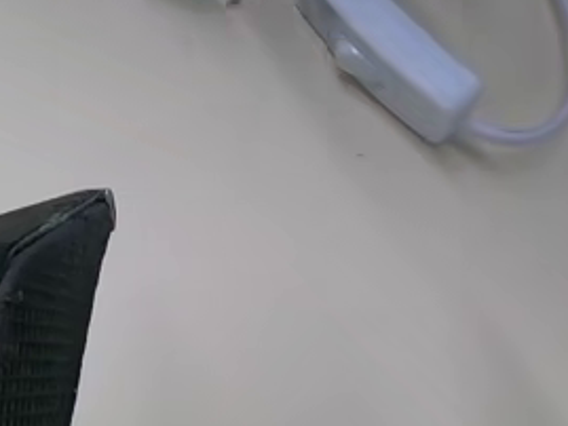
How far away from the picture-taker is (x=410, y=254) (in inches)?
8.48

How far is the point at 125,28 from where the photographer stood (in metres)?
0.225

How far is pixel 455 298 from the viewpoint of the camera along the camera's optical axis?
0.212 meters

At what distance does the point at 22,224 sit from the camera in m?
0.086

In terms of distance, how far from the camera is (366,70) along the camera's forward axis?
0.227m

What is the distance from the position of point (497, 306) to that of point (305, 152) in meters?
0.063

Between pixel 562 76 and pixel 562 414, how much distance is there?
100mm

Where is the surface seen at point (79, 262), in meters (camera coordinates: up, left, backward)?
(-0.005, 0.022, -0.094)

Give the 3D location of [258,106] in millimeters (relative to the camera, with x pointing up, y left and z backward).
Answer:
(29, 7, -224)

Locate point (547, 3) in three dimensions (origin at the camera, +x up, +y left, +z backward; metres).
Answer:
(0.066, -0.083, -0.253)

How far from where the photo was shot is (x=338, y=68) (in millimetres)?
233

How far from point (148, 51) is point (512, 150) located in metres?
0.104

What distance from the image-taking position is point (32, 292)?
0.258 feet

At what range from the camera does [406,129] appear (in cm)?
22.9

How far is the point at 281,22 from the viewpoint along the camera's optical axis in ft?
0.769

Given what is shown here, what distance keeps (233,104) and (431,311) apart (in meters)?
0.075

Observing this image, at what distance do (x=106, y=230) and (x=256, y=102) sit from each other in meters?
0.126
